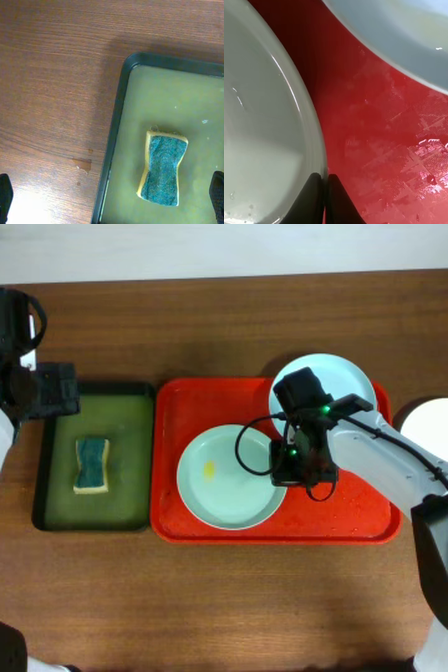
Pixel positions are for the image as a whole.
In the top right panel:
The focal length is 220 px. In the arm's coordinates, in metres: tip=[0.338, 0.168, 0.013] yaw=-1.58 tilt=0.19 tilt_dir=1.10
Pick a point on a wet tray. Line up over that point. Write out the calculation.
Wet tray: pixel (415, 138)
Spot straight below the gripper: (328, 163)
Offset right in the picture ≈ 0.039 m
Offset up in the picture ≈ 0.017 m
Picture right, in the arm's axes = (cos(yaw), sin(yaw)) = (cos(-1.58), sin(-1.58)) = (-0.009, -1.000)
Picture up, in the arm's axes = (-sin(yaw), cos(yaw)) = (1.000, -0.009)
Move = offset right · picture right + offset up · picture up = 0.039 · (-0.009, -1.000) + 0.017 · (1.000, -0.009) = (0.017, -0.039) m
Target = tip + move = (0.338, 0.168) + (0.017, -0.039) = (0.355, 0.129) m
Length of the move = √(0.017² + (-0.039)²) = 0.043 m
Lined up before the move (within 0.02 m)? 0.043 ≥ 0.02, so no
